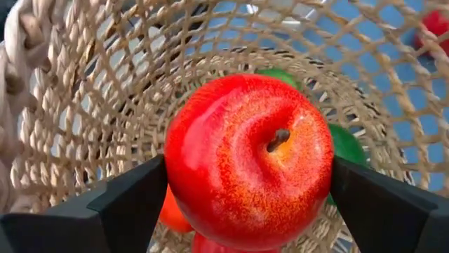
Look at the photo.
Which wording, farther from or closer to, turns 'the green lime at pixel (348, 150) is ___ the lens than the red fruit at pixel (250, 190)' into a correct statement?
farther from

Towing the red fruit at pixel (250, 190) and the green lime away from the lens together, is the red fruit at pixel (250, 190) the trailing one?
yes

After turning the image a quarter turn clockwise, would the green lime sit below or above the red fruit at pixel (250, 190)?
below

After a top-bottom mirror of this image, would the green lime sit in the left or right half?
right

